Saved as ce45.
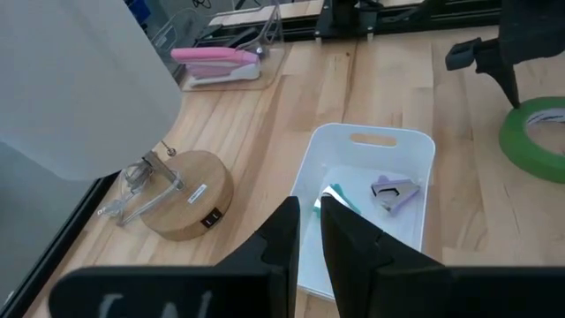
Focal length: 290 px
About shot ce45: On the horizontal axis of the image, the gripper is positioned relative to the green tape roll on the left.
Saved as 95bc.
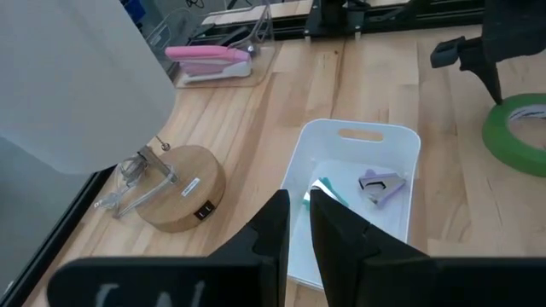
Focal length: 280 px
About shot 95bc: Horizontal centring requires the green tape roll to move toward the left.
